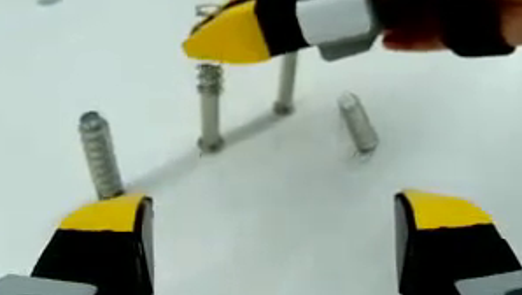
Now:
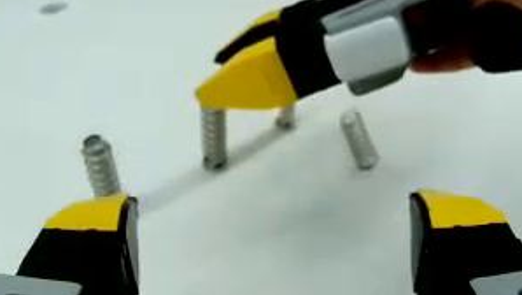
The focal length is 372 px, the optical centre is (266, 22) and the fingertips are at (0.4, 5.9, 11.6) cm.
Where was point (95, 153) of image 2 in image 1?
[92, 130]
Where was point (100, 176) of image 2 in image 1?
[97, 154]
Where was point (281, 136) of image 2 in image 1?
[278, 119]
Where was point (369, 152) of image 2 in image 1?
[369, 136]
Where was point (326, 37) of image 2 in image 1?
[298, 3]
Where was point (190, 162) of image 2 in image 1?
[185, 144]
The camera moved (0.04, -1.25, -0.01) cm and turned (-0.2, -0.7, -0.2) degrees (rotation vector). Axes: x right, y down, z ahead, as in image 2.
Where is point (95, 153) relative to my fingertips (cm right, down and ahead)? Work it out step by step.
Match in image 1: (92, 130)
Lens distortion: too large to triangulate
Estimated depth ~ 15.7 cm
Right of the camera ~ -8.2 cm
Down from the camera ~ 6.3 cm
Offset = (right, down, depth) - fingertips = (-8.2, 6.3, 15.7) - (0.4, 5.9, 11.6) = (-8.6, 0.4, 4.1) cm
If I closed now, would that point be between the fingertips? no
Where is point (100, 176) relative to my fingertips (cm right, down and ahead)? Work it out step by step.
Match in image 1: (97, 154)
Lens distortion: too large to triangulate
Estimated depth ~ 16.1 cm
Right of the camera ~ -8.3 cm
Down from the camera ~ 7.6 cm
Offset = (right, down, depth) - fingertips = (-8.3, 7.6, 16.1) - (0.4, 5.9, 11.6) = (-8.7, 1.7, 4.5) cm
If I closed now, would that point be between the fingertips? no
